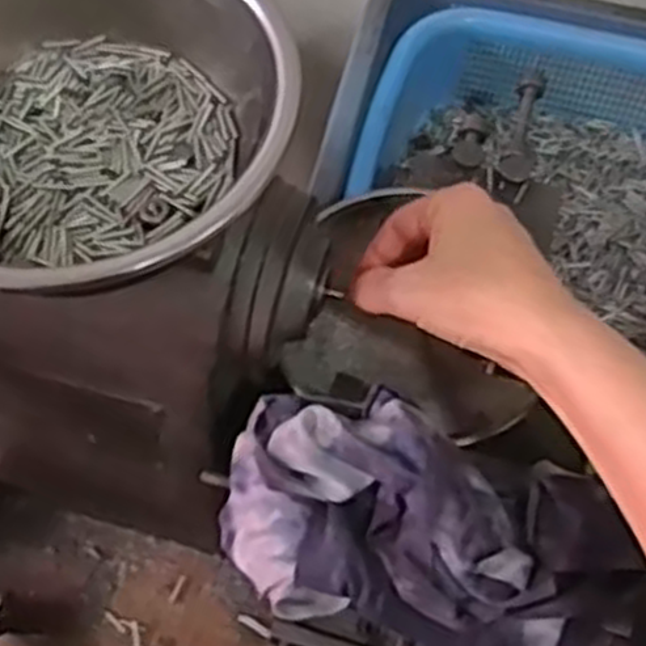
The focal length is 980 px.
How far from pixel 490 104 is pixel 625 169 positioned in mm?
109

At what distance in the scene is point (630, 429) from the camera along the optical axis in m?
0.337

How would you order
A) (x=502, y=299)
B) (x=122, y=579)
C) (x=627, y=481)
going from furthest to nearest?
1. (x=122, y=579)
2. (x=502, y=299)
3. (x=627, y=481)

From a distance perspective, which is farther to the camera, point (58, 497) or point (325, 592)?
point (58, 497)

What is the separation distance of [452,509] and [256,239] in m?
0.139

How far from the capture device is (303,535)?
0.411m

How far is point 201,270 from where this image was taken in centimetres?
41.5

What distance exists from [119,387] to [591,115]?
0.427 meters

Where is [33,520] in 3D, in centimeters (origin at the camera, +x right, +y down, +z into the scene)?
(-19.0, 12.9, 64.5)

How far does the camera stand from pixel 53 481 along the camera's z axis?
61.5 centimetres

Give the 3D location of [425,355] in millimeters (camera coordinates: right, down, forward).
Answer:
(53, 17, 517)

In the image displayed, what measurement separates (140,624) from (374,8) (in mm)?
433

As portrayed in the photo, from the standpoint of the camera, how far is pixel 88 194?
411 millimetres

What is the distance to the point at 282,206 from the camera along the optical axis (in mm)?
433

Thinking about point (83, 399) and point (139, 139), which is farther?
point (83, 399)

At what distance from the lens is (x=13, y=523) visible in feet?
2.118

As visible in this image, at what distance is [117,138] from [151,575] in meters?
0.315

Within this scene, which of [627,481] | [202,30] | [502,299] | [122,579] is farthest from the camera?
[122,579]

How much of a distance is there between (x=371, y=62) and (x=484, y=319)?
326 mm

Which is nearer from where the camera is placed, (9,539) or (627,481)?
(627,481)

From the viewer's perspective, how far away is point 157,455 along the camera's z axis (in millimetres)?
541

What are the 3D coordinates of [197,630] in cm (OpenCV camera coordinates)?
(-7.8, 18.9, 61.3)

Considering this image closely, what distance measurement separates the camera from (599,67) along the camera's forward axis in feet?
2.223
